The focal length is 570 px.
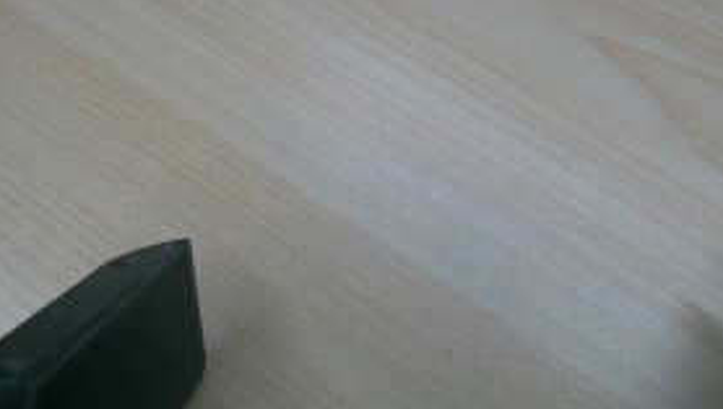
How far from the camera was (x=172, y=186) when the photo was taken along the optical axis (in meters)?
0.118

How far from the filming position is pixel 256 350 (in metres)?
0.100

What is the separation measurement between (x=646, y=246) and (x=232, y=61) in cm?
9.7

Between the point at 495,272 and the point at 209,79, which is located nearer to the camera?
the point at 495,272

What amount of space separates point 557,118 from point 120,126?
0.093 meters

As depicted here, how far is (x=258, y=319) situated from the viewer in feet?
0.337

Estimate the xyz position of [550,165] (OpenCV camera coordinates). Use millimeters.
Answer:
(38, -8, 112)

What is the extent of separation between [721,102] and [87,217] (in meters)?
0.133

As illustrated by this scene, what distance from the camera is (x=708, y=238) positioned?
10.1 centimetres

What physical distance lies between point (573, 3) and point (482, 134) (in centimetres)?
4.5

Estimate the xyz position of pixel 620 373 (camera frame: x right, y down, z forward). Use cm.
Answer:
(4.4, 2.9, 9.1)

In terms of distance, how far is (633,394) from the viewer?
0.089 m

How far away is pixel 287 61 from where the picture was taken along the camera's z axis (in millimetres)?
132

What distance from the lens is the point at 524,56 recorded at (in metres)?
0.126

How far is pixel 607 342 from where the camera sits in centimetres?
9.4

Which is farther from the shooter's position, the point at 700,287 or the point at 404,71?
the point at 404,71

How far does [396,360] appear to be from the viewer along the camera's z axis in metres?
0.096

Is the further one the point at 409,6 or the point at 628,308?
the point at 409,6

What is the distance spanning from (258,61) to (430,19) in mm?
41

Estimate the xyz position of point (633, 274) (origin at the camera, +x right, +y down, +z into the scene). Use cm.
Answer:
(5.0, 1.3, 9.9)
